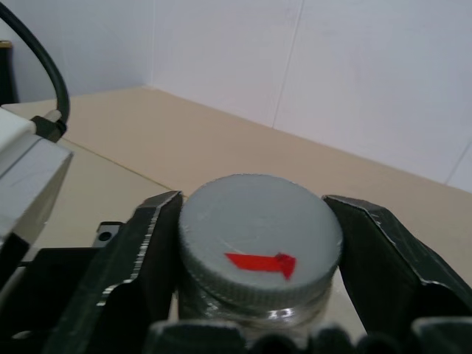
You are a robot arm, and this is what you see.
1. I'd like to know the width of the grey lid at (245, 214). Answer in inches.
~1.7 in
